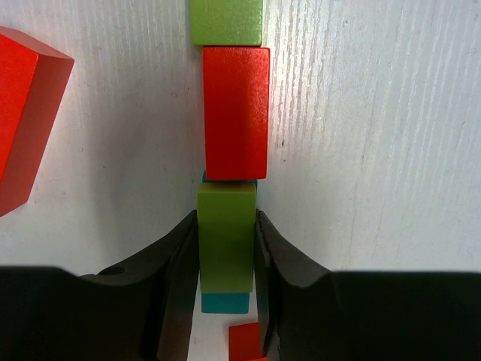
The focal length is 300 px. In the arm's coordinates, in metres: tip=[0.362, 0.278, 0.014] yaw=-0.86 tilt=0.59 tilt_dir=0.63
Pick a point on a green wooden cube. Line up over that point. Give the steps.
Green wooden cube: at (226, 204)
Spot straight below the gripper: (228, 217)
Gap right in the picture ≈ -0.001 m
Gap up in the picture ≈ 0.016 m
Picture right, in the arm's axes = (cos(yaw), sin(yaw)) = (cos(-0.86), sin(-0.86)) = (0.652, -0.758)
Picture up, in the arm's axes = (-sin(yaw), cos(yaw)) = (0.758, 0.652)
Move = gap right × picture right + gap up × picture up = -0.001 × (0.652, -0.758) + 0.016 × (0.758, 0.652) = (0.011, 0.011) m
Target = tip + move = (0.362, 0.278) + (0.011, 0.011) = (0.373, 0.289) m
Length of the move = √(0.011² + 0.011²) = 0.016 m
Already lined up (within 0.02 m)? 0.016 < 0.02, so yes
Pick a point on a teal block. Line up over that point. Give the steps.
Teal block: at (231, 304)
Spot straight below the gripper: (228, 217)
Gap right in the picture ≈ 0.002 m
Gap up in the picture ≈ -0.041 m
Picture right, in the arm's axes = (cos(yaw), sin(yaw)) = (cos(-0.86), sin(-0.86)) = (0.652, -0.758)
Picture up, in the arm's axes = (-sin(yaw), cos(yaw)) = (0.758, 0.652)
Move = gap right × picture right + gap up × picture up = 0.002 × (0.652, -0.758) + (-0.041) × (0.758, 0.652) = (-0.030, -0.028) m
Target = tip + move = (0.362, 0.278) + (-0.030, -0.028) = (0.332, 0.250) m
Length of the move = √((-0.030)² + (-0.028)²) = 0.041 m
Already lined up (within 0.02 m)? 0.041 ≥ 0.02, so no
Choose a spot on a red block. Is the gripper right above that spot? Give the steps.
Red block: at (236, 71)
Spot straight below the gripper: (228, 217)
Gap right in the picture ≈ 0.003 m
Gap up in the picture ≈ 0.068 m
Picture right, in the arm's axes = (cos(yaw), sin(yaw)) = (cos(-0.86), sin(-0.86)) = (0.652, -0.758)
Picture up, in the arm's axes = (-sin(yaw), cos(yaw)) = (0.758, 0.652)
Move = gap right × picture right + gap up × picture up = 0.003 × (0.652, -0.758) + 0.068 × (0.758, 0.652) = (0.054, 0.042) m
Target = tip + move = (0.362, 0.278) + (0.054, 0.042) = (0.416, 0.320) m
Length of the move = √(0.054² + 0.042²) = 0.068 m
Lined up (within 0.02 m)? 0.068 ≥ 0.02, so no
